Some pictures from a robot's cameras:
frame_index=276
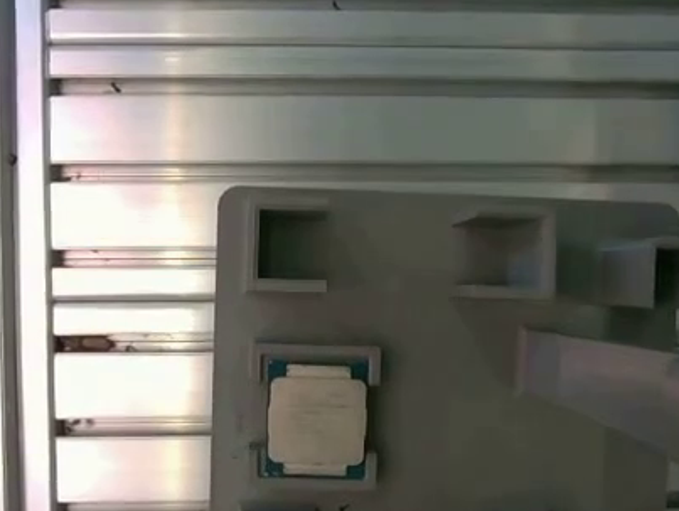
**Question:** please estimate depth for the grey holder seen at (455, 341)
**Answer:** 12.4 inches.

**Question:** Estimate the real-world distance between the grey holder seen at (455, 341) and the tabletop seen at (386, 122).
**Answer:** 4.2 inches.

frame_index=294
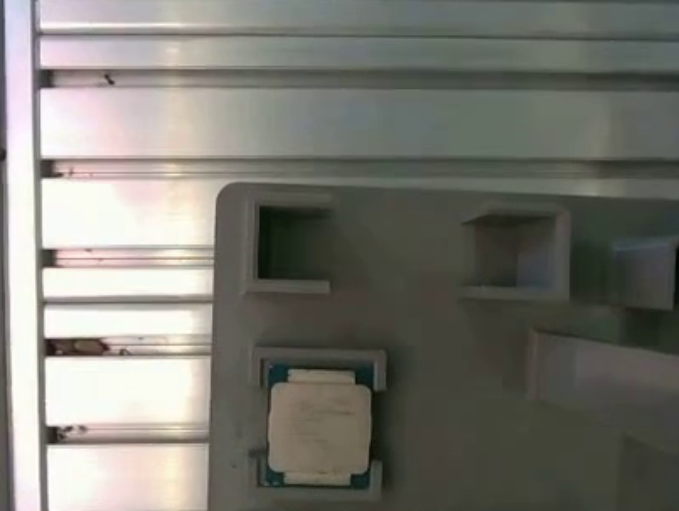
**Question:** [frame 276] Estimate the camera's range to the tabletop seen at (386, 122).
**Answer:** 12.6 inches.

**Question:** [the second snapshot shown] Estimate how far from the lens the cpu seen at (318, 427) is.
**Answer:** 10.9 inches.

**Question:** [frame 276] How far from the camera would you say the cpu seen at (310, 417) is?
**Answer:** 11.4 inches.

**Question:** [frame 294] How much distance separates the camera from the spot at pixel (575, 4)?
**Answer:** 12.5 inches.

